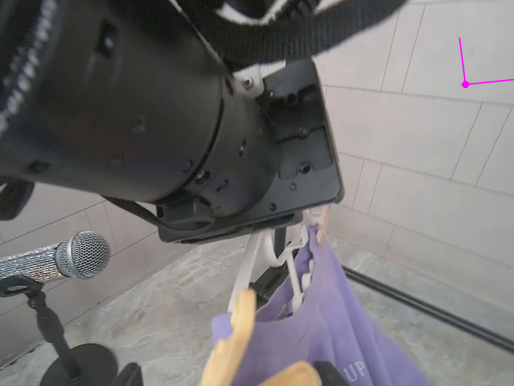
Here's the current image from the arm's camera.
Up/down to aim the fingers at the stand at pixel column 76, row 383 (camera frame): down
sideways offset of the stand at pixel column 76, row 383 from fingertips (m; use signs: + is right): -0.23
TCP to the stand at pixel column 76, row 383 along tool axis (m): 0.21
